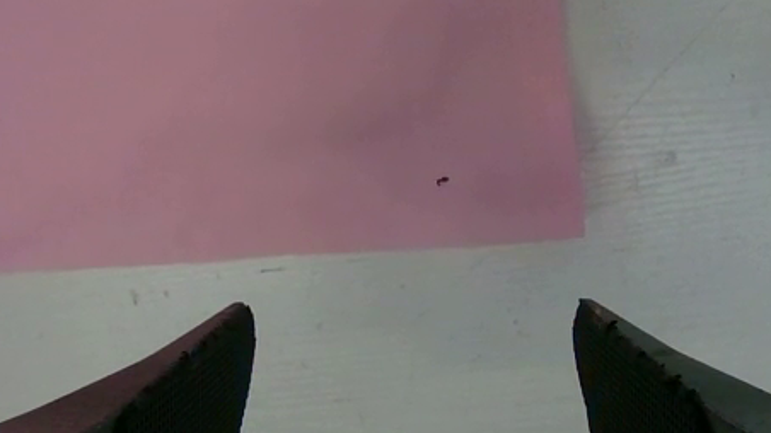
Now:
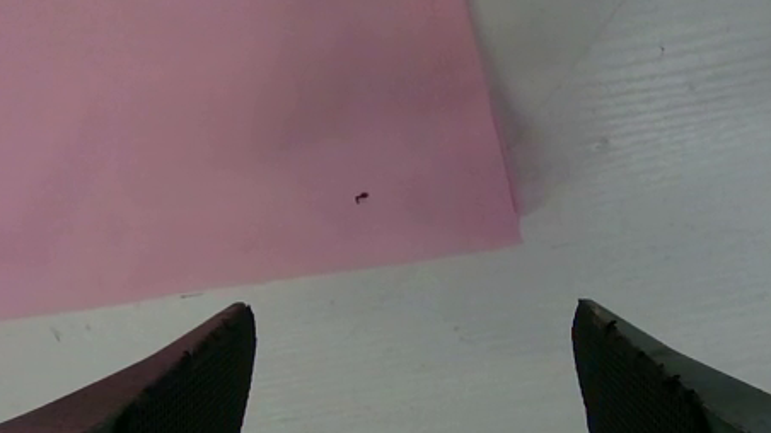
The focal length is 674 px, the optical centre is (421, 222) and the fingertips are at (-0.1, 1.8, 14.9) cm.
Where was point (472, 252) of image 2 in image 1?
[539, 245]
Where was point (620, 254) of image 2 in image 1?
[675, 262]
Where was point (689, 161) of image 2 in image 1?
[747, 179]
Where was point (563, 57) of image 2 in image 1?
[643, 76]
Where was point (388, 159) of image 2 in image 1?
[471, 148]
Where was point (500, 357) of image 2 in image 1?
[553, 351]
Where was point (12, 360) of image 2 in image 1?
[87, 321]
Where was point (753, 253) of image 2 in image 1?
out of view
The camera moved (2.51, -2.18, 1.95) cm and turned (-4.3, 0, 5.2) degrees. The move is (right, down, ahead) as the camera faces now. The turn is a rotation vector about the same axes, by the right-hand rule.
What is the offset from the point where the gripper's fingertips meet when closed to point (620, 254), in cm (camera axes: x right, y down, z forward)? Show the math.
In image 1: (675, 262)
Lens distortion: small
Corrected for the turn = (675, 262) rotated by (4.3, 0, -5.2) degrees = (675, 188)
Disparity in y = 188 − 254 = -66 px
Pixels from centre = 188 − 222 = -34 px
Depth = (focal length × move down − pixels from centre × move ahead) ÷ disparity = (674 × (-2.18) − (-34) × 1.95) ÷ (-66) = (-1469.32 − (-66.3)) ÷ (-66) = -1403.02 ÷ (-66) = 21.3 cm
Right of the camera = (x − centre x) × depth ÷ focal length = (620 − 421) × 21.3 ÷ 674 = 6.3 cm
Down from the camera = (y − centre y) × depth ÷ focal length = (254 − 222) × 21.3 ÷ 674 = 1.0 cm
Offset = (right, down, depth) − fingertips = (6.3, 1.0, 21.3) − (-0.1, 1.8, 14.9) = (6.4, -0.8, 6.4) cm
If I closed now, would that point be between the fingertips? no
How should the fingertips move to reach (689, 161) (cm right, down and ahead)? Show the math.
In image 1: (747, 179)
Lens distortion: small
Corrected for the turn = (747, 179) rotated by (4.3, 0, -5.2) degrees = (742, 98)
Disparity in y = 98 − 161 = -63 px
Pixels from centre = 98 − 222 = -124 px
Depth = (focal length × move down − pixels from centre × move ahead) ÷ disparity = (674 × (-2.18) − (-124) × 1.95) ÷ (-63) = (-1469.32 − (-241.8)) ÷ (-63) = -1227.52 ÷ (-63) = 19.5 cm
Right of the camera = (x − centre x) × depth ÷ focal length = (689 − 421) × 19.5 ÷ 674 = 7.8 cm
Down from the camera = (y − centre y) × depth ÷ focal length = (161 − 222) × 19.5 ÷ 674 = -1.8 cm
Offset = (right, down, depth) − fingertips = (7.8, -1.8, 19.5) − (-0.1, 1.8, 14.9) = (7.9, -3.6, 4.6) cm
If I closed now, would that point be between the fingertips? no
